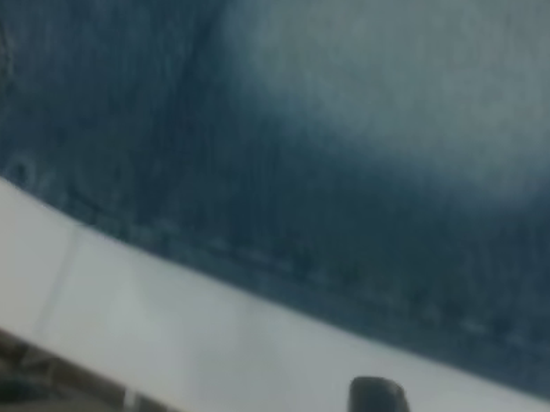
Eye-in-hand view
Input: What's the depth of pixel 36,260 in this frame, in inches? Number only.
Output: 17.8
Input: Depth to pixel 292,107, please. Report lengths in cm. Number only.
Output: 37.9
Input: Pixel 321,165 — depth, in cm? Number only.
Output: 36.7
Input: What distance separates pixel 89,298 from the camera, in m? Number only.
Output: 0.429
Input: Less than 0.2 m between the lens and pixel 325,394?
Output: No
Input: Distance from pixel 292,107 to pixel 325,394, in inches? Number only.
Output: 5.0
